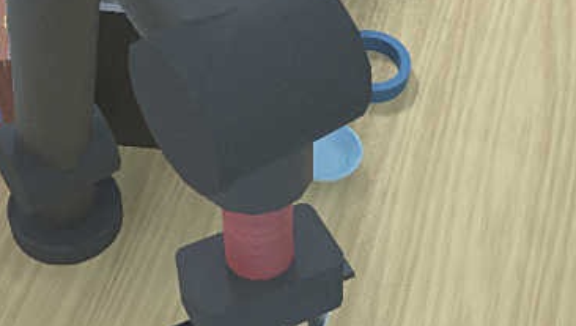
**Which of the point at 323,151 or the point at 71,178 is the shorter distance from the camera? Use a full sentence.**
Of the point at 323,151 and the point at 71,178, the one in front from the camera's view is the point at 71,178.

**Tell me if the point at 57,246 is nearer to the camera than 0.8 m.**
no

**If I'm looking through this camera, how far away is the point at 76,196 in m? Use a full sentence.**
The estimated depth of the point at 76,196 from the camera is 1.046 m.

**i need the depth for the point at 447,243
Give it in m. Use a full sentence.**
From the viewpoint of this photo, the point at 447,243 is 1.141 m away.

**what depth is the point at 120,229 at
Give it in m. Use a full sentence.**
Measured from the camera, the point at 120,229 is 1.122 m away.

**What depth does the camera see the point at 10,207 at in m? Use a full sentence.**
From the viewpoint of this photo, the point at 10,207 is 1.096 m away.

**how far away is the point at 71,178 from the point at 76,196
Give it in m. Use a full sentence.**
The direct distance between the point at 76,196 and the point at 71,178 works out to 0.045 m.

